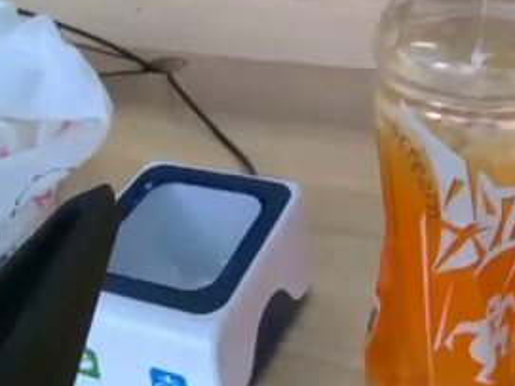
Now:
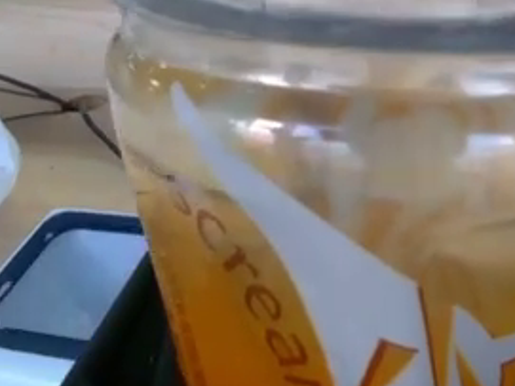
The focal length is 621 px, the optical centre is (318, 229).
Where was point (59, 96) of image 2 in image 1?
[142, 56]
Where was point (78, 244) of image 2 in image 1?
[173, 197]
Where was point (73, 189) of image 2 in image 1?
[153, 148]
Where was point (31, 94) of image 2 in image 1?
[114, 53]
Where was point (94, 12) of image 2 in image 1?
out of view
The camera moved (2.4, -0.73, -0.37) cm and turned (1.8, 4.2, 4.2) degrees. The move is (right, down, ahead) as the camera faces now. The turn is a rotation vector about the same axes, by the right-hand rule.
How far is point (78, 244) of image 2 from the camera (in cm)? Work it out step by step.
In image 1: (173, 197)
Lens distortion: small
Corrected for the turn = (173, 197) rotated by (-1.8, -4.2, -4.2) degrees = (123, 229)
Disparity in x = 123 − 78 = 45 px
Pixels from centre = 123 − 318 = -195 px
Depth = (focal length × move right − pixels from centre × move ahead) ÷ disparity = (621 × 2.4 − (-195) × (-0.37)) ÷ 45 = (1490.4 − 72.15) ÷ 45 = 1418.25 ÷ 45 = 31.5 cm
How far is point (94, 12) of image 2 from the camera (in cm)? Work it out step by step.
In image 1: out of view, so can't triangulate
Estimated depth ≈ 63.6 cm
